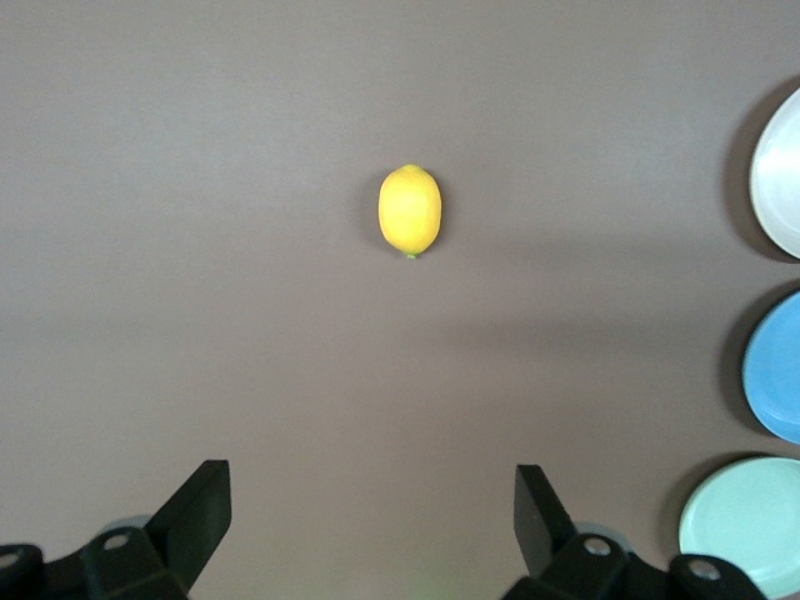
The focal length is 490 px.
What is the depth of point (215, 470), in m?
0.140
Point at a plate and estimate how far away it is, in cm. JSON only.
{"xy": [740, 519], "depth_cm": 59.5}
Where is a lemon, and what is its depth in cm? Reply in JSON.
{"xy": [409, 200], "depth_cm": 45.1}
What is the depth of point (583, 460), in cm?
58.5
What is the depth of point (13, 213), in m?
0.516
